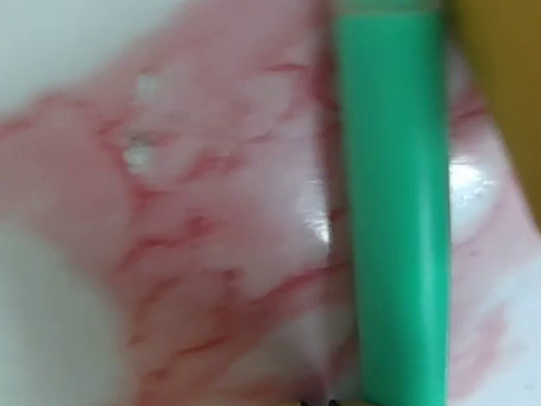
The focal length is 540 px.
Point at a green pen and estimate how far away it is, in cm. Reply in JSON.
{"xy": [396, 248], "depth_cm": 7.6}
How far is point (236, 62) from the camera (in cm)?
7.3
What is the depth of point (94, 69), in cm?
6.7
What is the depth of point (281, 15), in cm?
7.3
